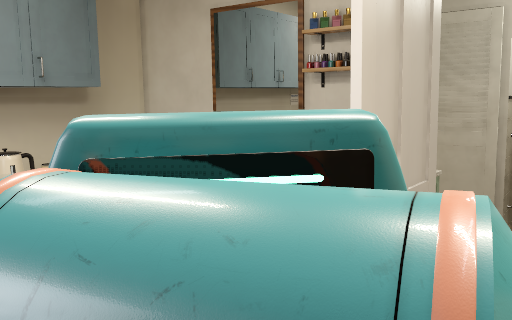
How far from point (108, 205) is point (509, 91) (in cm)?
410.9

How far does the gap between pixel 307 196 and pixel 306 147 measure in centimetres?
13.7

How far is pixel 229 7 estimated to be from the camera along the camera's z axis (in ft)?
9.522

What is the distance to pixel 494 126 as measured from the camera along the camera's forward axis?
12.361ft

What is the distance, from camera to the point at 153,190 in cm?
19.4

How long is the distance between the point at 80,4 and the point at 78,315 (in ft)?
9.390

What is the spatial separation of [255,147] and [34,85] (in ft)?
8.290

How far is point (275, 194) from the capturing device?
0.177 m

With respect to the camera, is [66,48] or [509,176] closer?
[66,48]

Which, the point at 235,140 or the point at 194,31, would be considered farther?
the point at 194,31

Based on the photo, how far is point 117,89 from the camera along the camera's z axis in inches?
128.80

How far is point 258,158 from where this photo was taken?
0.990 feet

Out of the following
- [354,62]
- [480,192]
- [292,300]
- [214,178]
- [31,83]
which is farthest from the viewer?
[480,192]

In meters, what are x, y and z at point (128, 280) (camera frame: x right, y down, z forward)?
(-0.041, 0.039, 0.158)

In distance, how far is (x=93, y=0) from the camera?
2767 millimetres

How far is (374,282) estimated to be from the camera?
134mm

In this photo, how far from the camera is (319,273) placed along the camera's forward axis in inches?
5.51

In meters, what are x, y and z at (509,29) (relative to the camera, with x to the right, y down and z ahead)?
(1.908, -0.982, 3.655)

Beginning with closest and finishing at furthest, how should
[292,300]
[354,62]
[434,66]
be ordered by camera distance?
[292,300], [354,62], [434,66]

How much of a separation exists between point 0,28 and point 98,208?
256.3cm

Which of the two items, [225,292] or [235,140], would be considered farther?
[235,140]

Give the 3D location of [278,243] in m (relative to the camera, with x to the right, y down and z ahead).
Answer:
(0.007, 0.026, 0.151)

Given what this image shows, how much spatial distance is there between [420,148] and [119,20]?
2187mm
